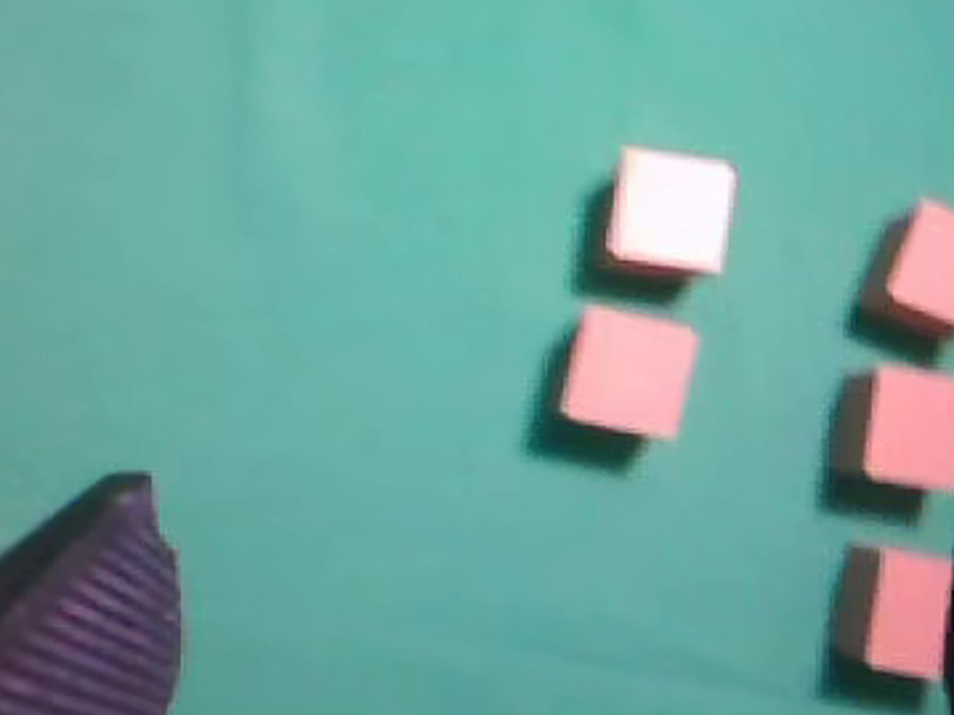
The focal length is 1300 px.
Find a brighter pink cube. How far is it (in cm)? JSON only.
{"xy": [896, 594], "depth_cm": 34.0}
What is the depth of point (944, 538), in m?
0.374
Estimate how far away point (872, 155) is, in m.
0.399
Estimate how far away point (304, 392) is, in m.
0.362
